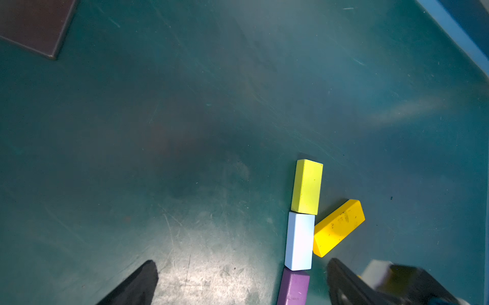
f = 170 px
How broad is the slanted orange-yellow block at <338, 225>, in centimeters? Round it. 3 cm
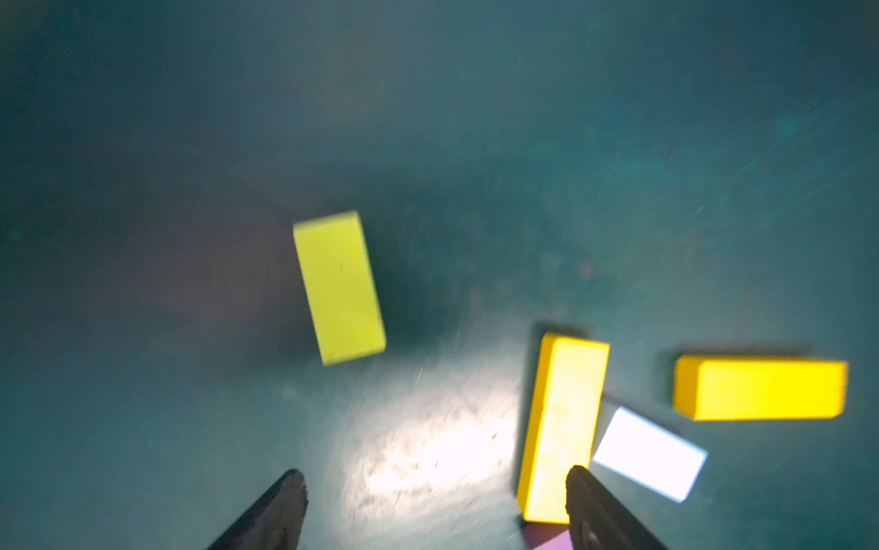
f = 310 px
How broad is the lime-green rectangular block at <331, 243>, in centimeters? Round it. 3 cm
